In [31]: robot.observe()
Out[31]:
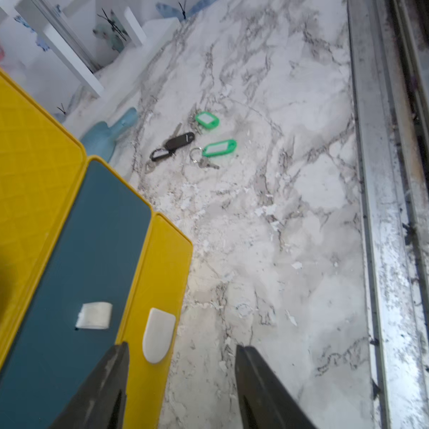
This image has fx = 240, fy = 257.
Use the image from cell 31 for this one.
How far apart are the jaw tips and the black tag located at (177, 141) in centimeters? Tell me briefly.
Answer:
Roughly 30.0 cm.
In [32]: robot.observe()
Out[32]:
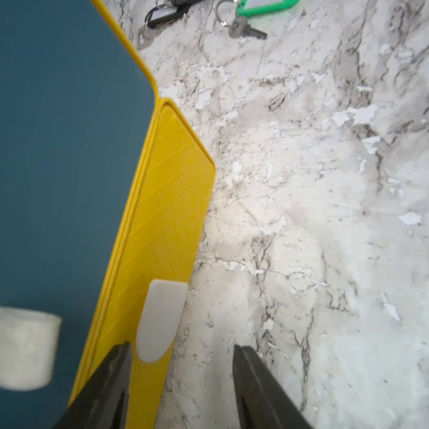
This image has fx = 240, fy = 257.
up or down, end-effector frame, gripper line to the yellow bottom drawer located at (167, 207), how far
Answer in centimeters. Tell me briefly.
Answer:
Moving 4.1 cm up aligns it.
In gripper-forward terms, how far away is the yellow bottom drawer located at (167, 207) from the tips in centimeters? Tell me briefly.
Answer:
Roughly 4.2 cm.
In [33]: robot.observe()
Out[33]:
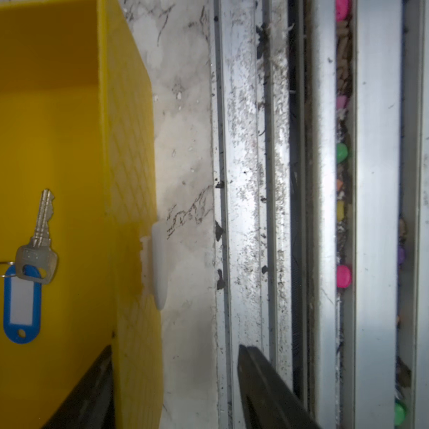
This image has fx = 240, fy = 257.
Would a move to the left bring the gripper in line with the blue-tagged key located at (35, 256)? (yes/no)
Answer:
yes
